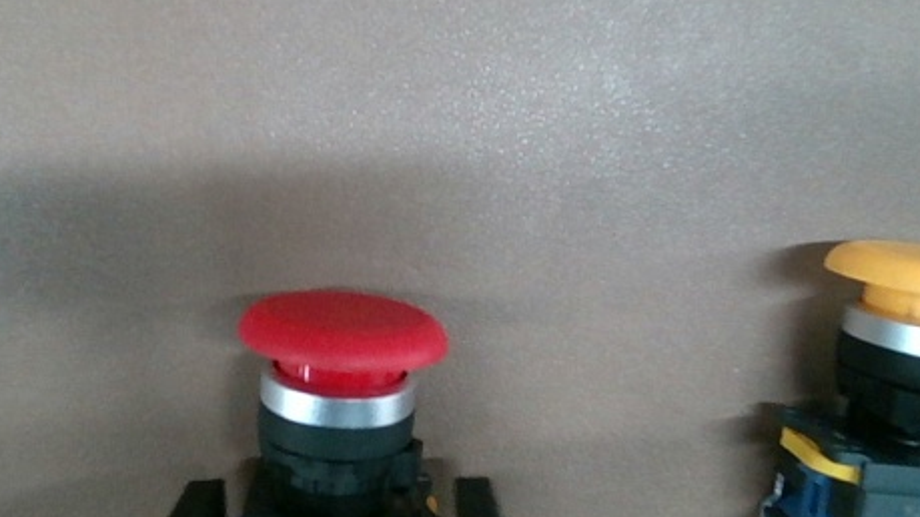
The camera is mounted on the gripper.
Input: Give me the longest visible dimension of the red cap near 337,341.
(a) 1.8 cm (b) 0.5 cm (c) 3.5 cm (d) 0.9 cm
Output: (c) 3.5 cm
